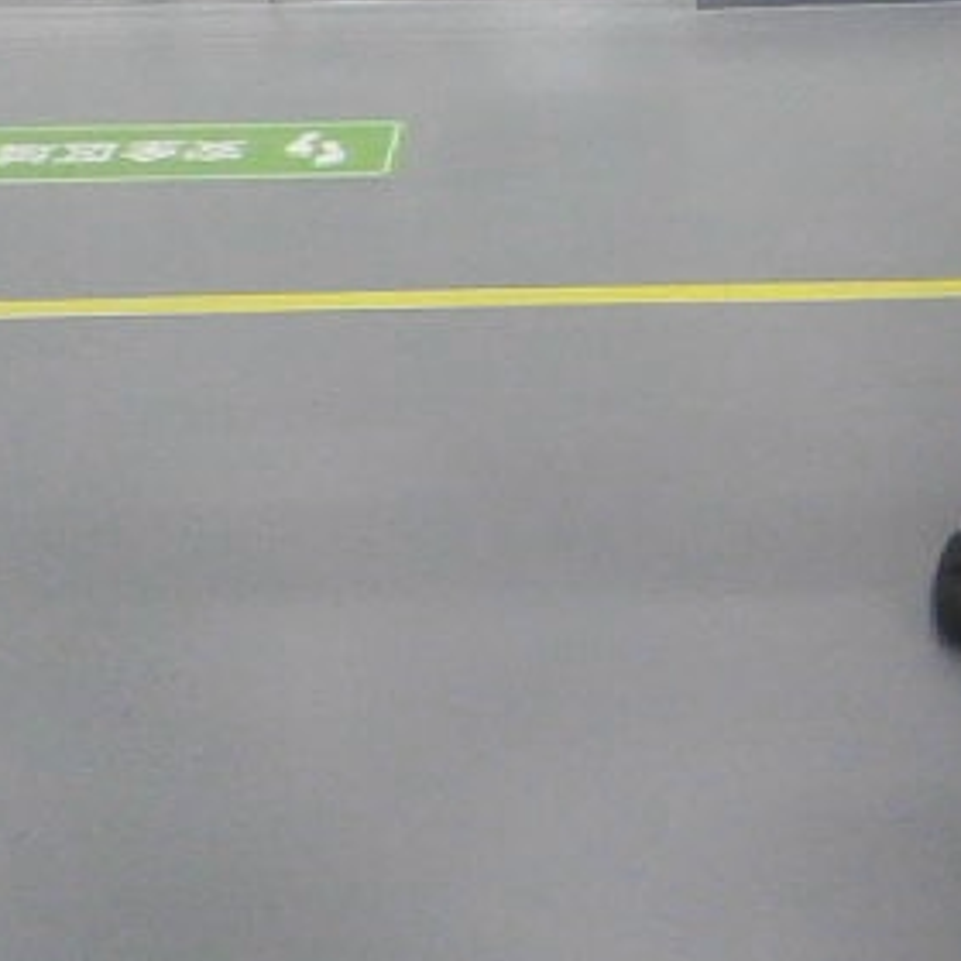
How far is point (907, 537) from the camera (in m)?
1.752
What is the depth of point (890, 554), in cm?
173.9
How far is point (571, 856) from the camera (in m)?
1.352
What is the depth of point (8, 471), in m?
1.891
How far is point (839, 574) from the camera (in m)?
1.681
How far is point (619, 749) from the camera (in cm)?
146.2
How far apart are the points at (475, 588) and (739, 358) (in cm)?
60.1
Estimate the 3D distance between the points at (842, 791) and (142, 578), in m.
0.736
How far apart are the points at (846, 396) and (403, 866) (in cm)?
84.2
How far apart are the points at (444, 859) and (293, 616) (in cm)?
37.9
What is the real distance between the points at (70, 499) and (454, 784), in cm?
64.7
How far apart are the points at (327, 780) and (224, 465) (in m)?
0.567
